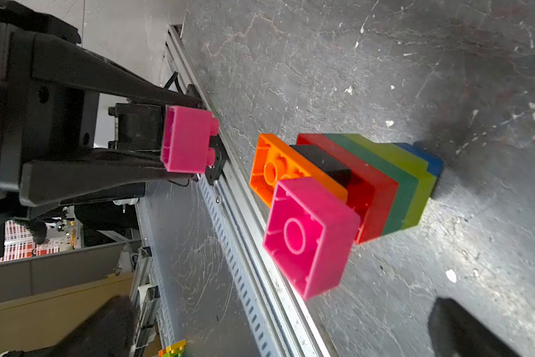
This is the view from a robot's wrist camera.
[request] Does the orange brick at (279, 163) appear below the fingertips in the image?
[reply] No.
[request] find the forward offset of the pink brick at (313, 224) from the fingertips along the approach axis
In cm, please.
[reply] To be level with the pink brick at (313, 224), the gripper must still advance 3.4 cm.
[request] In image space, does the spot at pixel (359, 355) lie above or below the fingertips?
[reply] In the photo, the spot at pixel (359, 355) is below the fingertips.
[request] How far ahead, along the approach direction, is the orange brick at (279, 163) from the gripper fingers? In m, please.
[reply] The axial distance from the jaws to the orange brick at (279, 163) is 0.080 m.
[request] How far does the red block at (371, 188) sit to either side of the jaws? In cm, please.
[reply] To line the gripper up with the red block at (371, 188), it needs to move 4.3 cm to the right.
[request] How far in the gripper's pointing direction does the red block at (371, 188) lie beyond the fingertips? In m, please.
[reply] Only counting the approach direction, the red block at (371, 188) is forward of the fingertip plane by 0.069 m.
